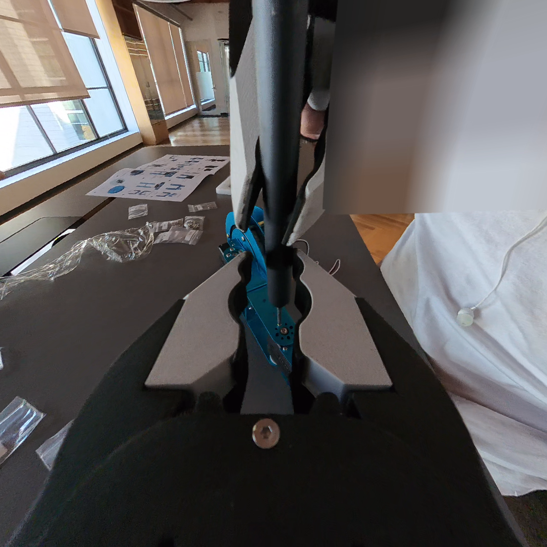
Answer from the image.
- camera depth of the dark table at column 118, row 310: 306 mm
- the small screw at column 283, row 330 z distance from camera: 189 mm
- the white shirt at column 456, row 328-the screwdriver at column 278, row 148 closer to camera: the screwdriver
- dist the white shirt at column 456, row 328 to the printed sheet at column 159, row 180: 748 mm
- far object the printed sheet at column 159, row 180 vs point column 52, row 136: point column 52, row 136
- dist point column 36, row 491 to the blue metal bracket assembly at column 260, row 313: 213 mm
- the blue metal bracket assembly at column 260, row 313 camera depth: 201 mm
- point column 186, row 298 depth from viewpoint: 95 mm
